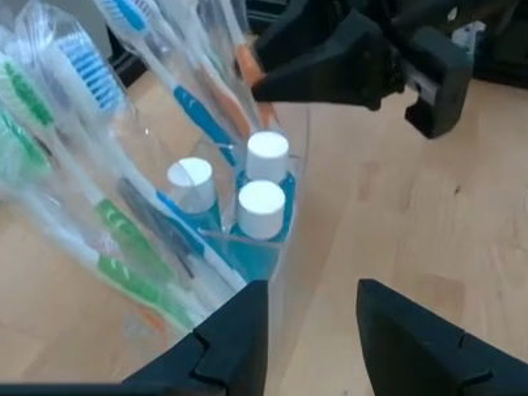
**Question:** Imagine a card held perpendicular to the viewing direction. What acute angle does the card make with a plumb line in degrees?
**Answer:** 46°

